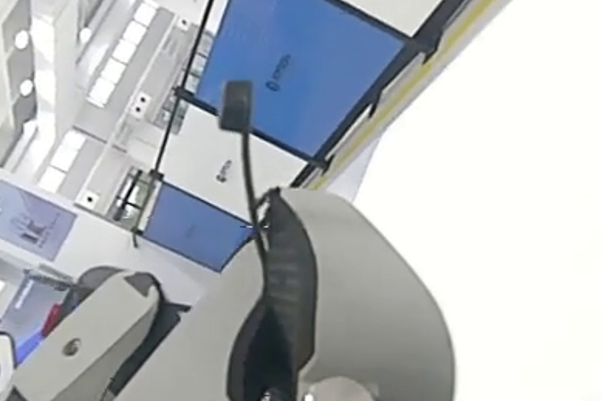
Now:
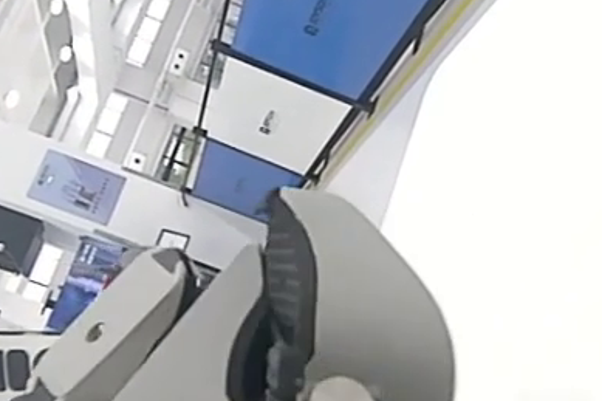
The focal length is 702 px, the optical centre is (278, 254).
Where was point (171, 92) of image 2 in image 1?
[130, 134]
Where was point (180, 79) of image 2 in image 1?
[140, 122]
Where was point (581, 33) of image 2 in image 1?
[520, 106]
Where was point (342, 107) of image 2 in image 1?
[298, 162]
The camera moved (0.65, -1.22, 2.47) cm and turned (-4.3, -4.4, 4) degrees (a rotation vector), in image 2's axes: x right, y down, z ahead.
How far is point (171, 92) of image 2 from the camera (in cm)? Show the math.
In image 1: (130, 134)
Lens distortion: small
With the camera's turn undone = (130, 134) rotated by (4.3, 4.4, -4) degrees = (174, 90)
Shift in x = 174 − 171 = 3 px, too small to triangulate
Estimated depth ≈ 720.6 cm
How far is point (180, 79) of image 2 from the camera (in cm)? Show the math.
In image 1: (140, 122)
Lens distortion: small
With the camera's turn undone = (140, 122) rotated by (4.3, 4.4, -4) degrees = (183, 77)
Shift in x = 183 − 180 = 3 px, too small to triangulate
Estimated depth ≈ 720.7 cm
